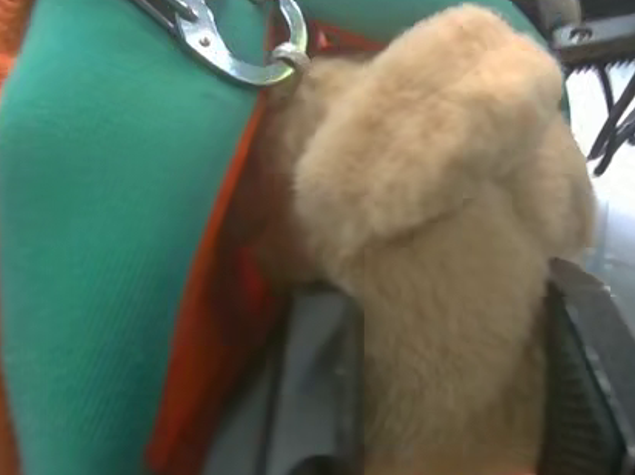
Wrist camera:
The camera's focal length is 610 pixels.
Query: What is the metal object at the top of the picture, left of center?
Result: A carabiner clip
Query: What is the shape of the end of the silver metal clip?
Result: Rounded, like a hook or loop
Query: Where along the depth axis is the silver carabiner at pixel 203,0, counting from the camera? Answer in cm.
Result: Approx. 8.4 cm.
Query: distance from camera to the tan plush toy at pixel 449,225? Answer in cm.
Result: Approx. 7.8 cm.
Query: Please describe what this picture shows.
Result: A fuzzy tan plush object is held between dark gripper jaws, beside green and orange-red material with a metal clip at the top.
